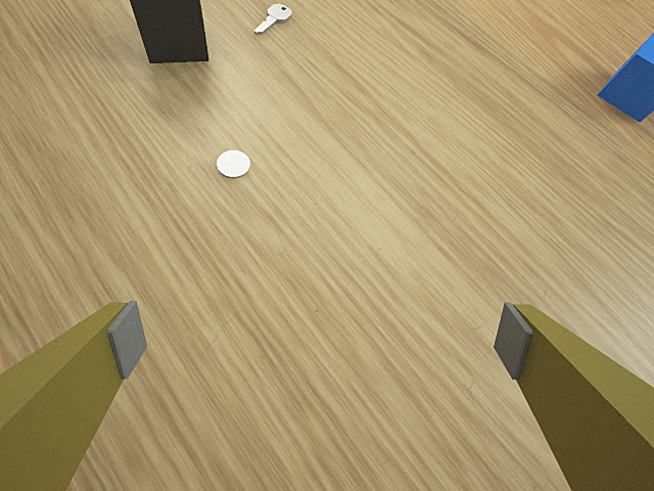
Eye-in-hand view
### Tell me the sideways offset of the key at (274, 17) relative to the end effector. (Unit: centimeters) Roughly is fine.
Left 4 cm.

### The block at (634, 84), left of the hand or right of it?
Right.

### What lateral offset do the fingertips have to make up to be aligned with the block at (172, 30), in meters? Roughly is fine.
Left 0.10 m.

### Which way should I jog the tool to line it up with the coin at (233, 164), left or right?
Left.

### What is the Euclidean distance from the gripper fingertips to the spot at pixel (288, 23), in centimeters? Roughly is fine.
29 cm.

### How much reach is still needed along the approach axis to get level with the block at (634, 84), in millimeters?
240 mm.

